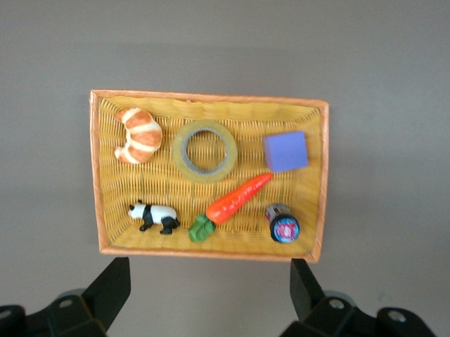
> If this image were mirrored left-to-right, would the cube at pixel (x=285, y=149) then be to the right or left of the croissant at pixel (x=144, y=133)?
Left.
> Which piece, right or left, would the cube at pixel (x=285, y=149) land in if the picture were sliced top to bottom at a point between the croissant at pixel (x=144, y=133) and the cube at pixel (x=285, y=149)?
Right.
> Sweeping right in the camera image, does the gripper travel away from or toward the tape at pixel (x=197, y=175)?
Away from.
